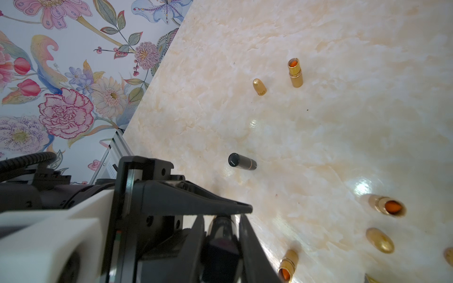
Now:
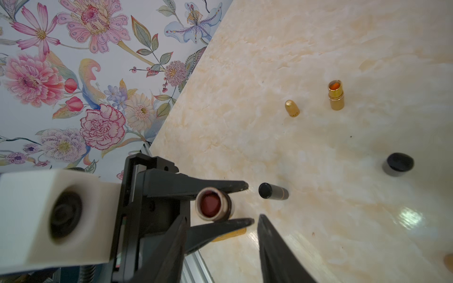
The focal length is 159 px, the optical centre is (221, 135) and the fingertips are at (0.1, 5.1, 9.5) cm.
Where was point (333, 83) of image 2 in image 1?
[291, 61]
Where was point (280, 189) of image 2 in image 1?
[249, 160]
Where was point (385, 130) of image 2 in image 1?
[333, 103]
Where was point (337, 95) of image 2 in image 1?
[296, 72]
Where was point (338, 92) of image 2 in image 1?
[296, 69]
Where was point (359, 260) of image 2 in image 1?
[311, 210]
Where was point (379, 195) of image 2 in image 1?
[327, 157]
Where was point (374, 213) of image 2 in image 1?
[323, 171]
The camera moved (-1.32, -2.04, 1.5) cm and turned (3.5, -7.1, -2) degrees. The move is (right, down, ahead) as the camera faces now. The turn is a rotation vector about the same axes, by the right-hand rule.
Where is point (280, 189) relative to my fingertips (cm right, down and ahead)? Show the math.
Same point in image 1: (249, 160)
Lens distortion: small, but non-square pixels can throw off triangulation
Estimated depth ≈ 23.8 cm
Right of the camera ≈ 9.0 cm
Down from the camera ≈ 7.5 cm
Offset = (right, down, depth) - fingertips = (9.0, 7.5, 23.8) - (0.1, 5.1, 9.5) = (8.9, 2.4, 14.3) cm
Would closing now pinch that exact spot? no
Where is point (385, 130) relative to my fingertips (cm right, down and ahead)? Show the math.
Same point in image 1: (333, 103)
Lens distortion: small
Without the rotation = (333, 103) rotated by (-3.5, 7.1, 2) degrees = (365, 115)
Shift in x = 365 - 385 = -20 px
Pixels from centre = 365 - 221 = 144 px
Depth = (focal length * move right - pixels from centre * move ahead) / shift = (159 * (-1.32) - 144 * 1.5) / (-20) = (-209.88 - 216) / (-20) = -425.88 / (-20) = 21.3 cm
Right of the camera = (x - centre x) * depth / focal length = (385 - 221) * 21.3 / 159 = 22.0 cm
Down from the camera = (y - centre y) * depth / focal length = (130 - 135) * 21.3 / 159 = -0.7 cm
Offset = (right, down, depth) - fingertips = (22.0, -0.7, 21.3) - (0.1, 5.1, 9.5) = (21.9, -5.8, 11.8) cm
Would closing now pinch that exact spot? no
